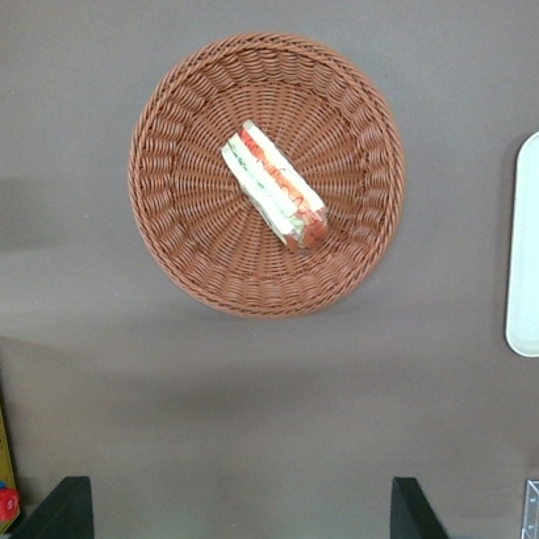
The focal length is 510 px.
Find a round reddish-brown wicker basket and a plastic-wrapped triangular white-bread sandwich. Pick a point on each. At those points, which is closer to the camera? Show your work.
Round reddish-brown wicker basket: pixel (316, 105), depth ≈ 56.0 cm
Plastic-wrapped triangular white-bread sandwich: pixel (287, 203), depth ≈ 48.8 cm
Compare the depths: 48.8 < 56.0
Answer: plastic-wrapped triangular white-bread sandwich
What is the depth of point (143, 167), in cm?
54.7
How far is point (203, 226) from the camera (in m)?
0.598
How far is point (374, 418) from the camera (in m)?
0.666
